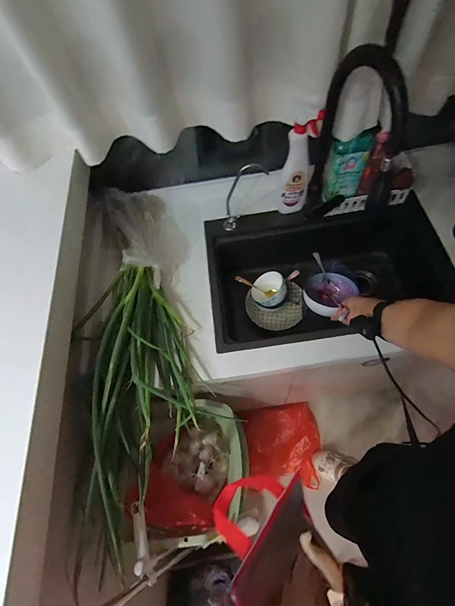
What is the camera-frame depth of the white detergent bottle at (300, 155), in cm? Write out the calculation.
Edges: (309, 119), (288, 214)
Physical size parallel to the image plane ~ 27.1 cm
Size in the image = sqrt((309 - 288)**2 + (214 - 119)**2) = 97 px
Focal length ~ 280 px
Depth = focal length * physical size / size in the image = 280 * 27.1 / 97 = 78.2 cm
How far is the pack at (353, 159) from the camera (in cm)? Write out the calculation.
Edges: (373, 126), (347, 198)
Physical size parallel to the image plane ~ 21.5 cm
Size in the image = sqrt((373 - 347)**2 + (198 - 126)**2) = 77 px
Depth = focal length * physical size / size in the image = 280 * 21.5 / 77 = 78.2 cm
